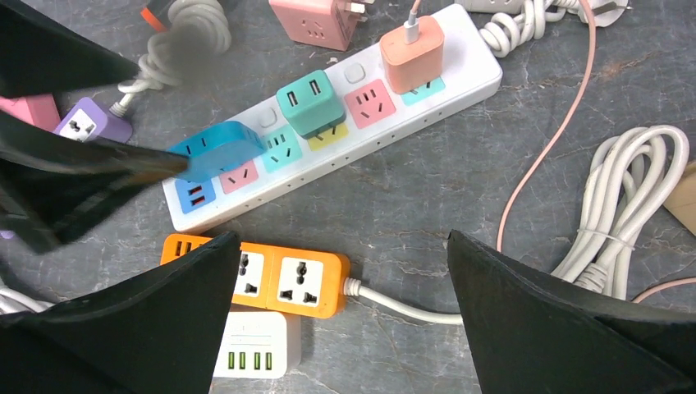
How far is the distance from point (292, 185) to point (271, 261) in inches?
2.67

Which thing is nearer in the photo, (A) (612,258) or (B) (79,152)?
(B) (79,152)

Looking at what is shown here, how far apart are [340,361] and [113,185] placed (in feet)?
0.678

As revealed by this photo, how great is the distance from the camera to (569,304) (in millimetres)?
75

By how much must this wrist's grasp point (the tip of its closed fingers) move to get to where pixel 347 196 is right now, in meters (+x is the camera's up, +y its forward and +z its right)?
(0.019, 0.159, 0.002)

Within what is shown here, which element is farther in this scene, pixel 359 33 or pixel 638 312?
pixel 359 33

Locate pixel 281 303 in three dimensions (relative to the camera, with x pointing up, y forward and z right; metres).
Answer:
(-0.081, 0.272, -0.050)

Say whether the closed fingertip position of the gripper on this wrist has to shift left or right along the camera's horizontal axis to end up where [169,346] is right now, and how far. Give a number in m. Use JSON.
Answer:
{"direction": "left", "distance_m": 0.044}

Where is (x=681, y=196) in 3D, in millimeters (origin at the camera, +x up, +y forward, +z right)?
(1, 229, 218)

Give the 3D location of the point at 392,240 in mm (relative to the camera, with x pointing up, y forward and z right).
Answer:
(-35, 293, 38)

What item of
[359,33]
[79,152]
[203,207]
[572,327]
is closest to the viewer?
[572,327]

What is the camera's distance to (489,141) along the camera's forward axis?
0.952 feet

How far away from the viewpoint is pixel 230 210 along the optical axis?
30.3 cm

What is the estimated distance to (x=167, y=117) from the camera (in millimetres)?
367

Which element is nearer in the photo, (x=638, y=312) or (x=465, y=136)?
(x=638, y=312)

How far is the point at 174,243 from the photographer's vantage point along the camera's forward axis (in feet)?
0.991

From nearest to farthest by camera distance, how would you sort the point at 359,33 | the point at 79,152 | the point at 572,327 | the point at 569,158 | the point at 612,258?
the point at 572,327 < the point at 79,152 < the point at 612,258 < the point at 569,158 < the point at 359,33

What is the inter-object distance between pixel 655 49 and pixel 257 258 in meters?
0.353

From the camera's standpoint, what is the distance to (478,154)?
0.290 metres

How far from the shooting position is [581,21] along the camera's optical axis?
0.292 m

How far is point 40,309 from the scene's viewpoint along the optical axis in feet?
1.109

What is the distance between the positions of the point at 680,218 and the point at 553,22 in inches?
7.08

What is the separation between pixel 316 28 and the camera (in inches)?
12.18

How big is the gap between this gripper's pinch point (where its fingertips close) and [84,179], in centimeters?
12.8

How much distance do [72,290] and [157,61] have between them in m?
0.244

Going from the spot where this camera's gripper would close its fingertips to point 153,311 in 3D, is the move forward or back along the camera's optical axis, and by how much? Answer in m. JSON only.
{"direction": "back", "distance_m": 0.066}

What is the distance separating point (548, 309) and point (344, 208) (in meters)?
0.236
